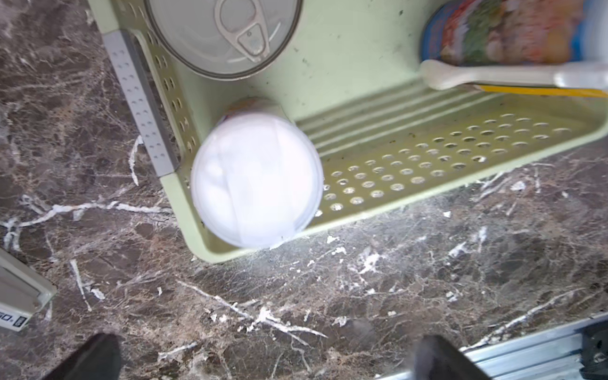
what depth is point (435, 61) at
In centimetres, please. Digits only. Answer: 23.6
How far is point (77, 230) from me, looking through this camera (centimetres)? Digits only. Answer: 26.7
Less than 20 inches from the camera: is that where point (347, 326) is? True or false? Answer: True.
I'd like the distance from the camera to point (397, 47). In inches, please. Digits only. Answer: 10.5
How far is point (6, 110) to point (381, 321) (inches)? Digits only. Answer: 15.7
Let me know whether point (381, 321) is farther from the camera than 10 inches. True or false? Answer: True.
